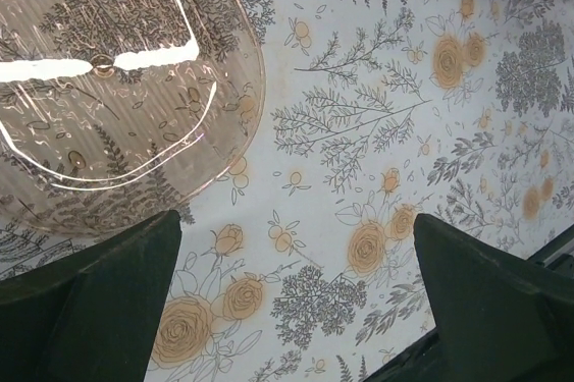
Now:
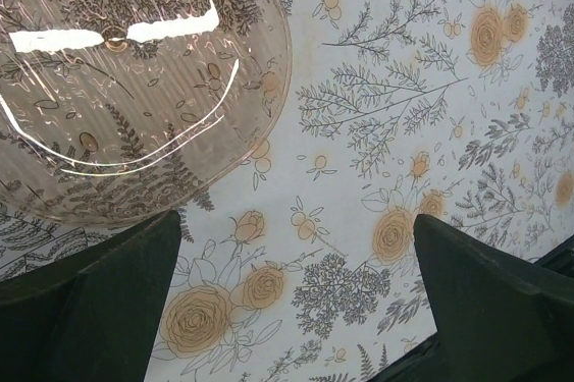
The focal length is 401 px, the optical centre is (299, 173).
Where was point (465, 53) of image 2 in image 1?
[428, 77]
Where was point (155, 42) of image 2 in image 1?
[140, 69]
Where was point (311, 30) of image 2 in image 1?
[284, 57]
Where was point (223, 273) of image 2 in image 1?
[204, 284]
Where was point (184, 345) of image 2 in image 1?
[166, 355]
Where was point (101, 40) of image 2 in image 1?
[90, 67]
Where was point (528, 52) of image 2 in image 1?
[488, 76]
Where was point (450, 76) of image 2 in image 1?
[415, 98]
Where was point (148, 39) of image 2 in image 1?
[134, 67]
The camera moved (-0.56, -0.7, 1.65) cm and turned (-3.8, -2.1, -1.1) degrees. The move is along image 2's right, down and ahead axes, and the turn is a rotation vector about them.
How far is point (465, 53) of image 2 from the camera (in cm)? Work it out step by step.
In image 1: (428, 77)
Lens distortion: small
Corrected for the turn = (428, 77) rotated by (3.8, 2.1, 1.1) degrees = (449, 50)
Parallax in x = 449 - 465 = -16 px
Pixels from centre = 449 - 299 = 150 px
Depth = (focal length * move right - pixels from centre * move ahead) / parallax = (401 * (-0.56) - 150 * 1.65) / (-16) = (-224.56 - 247.5) / (-16) = -472.06 / (-16) = 29.5 cm
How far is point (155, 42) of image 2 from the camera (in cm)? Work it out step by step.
In image 1: (140, 69)
Lens distortion: small
Corrected for the turn = (140, 69) rotated by (3.8, 2.1, 1.1) degrees = (156, 39)
Parallax in y = 39 - 42 = -3 px, too small to triangulate
Depth ≈ 18.0 cm
